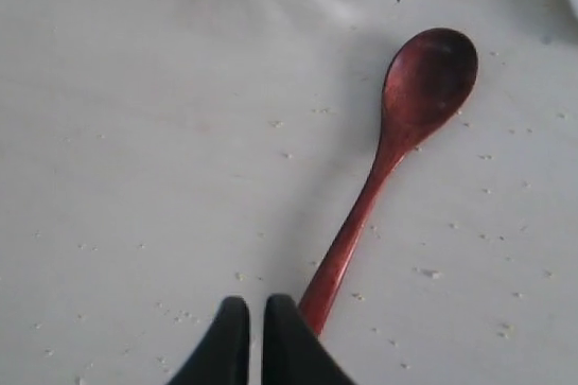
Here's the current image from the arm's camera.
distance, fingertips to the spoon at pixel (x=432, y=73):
20cm.
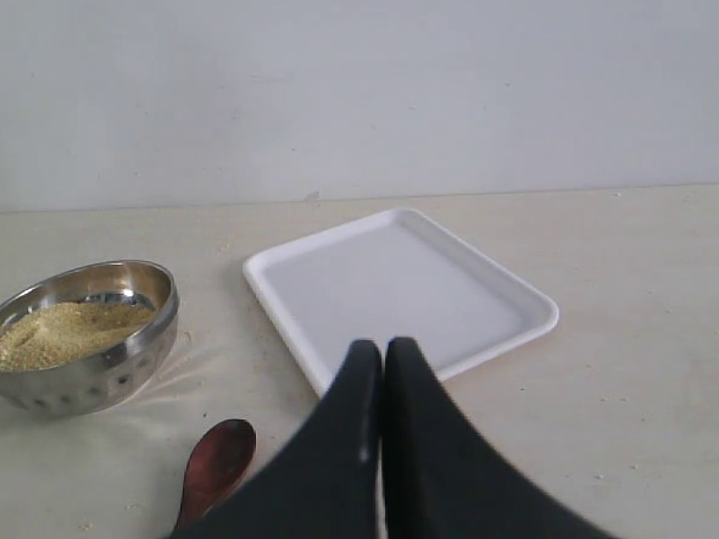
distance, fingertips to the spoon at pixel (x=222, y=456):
30cm.
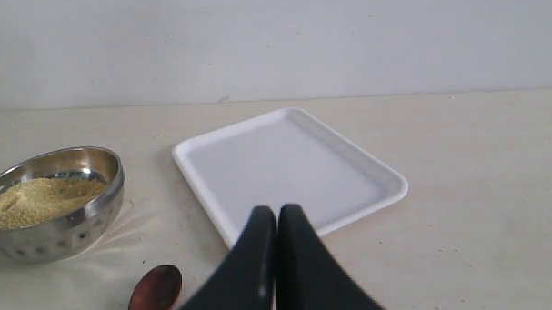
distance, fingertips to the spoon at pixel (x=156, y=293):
30cm.
